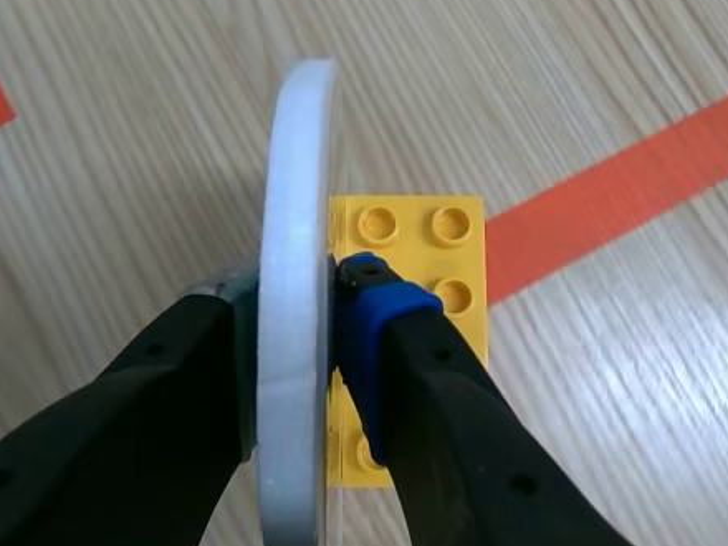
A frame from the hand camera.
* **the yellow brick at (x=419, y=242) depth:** 15 cm.
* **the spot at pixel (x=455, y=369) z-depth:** 9 cm.
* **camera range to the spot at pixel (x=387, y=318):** 10 cm.
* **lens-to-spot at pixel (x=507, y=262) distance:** 17 cm.
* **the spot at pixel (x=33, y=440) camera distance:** 7 cm.
